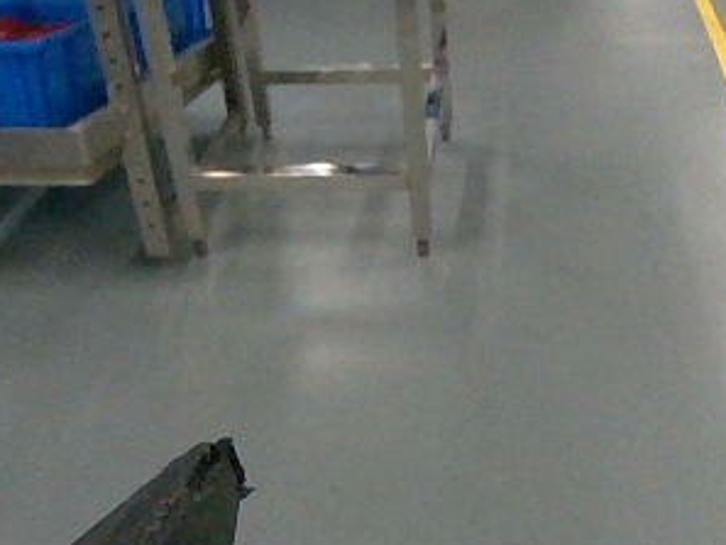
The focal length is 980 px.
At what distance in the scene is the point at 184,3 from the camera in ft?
8.04

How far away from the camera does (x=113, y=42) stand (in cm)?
187.9

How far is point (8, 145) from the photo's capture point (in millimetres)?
1872

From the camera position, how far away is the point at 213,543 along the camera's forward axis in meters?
0.10

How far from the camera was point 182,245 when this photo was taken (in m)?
2.20

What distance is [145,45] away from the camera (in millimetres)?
1941

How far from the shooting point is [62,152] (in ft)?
6.12
